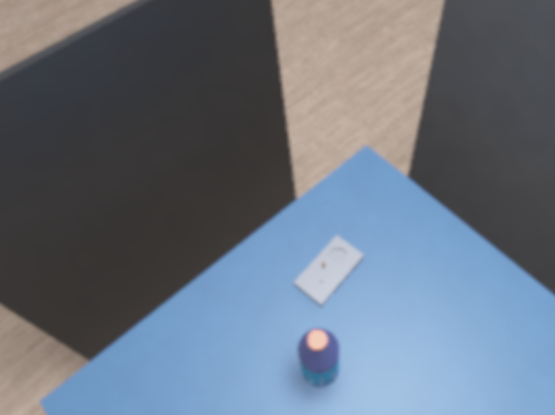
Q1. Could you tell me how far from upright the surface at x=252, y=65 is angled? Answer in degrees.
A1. approx. 0°

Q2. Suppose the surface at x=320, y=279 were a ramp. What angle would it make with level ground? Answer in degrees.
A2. approx. 0°

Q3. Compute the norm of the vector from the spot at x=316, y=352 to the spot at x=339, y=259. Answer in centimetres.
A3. approx. 28 centimetres

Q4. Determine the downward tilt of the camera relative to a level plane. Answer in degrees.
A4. approx. 59°

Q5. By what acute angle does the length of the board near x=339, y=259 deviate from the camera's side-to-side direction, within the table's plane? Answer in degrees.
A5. approx. 47°

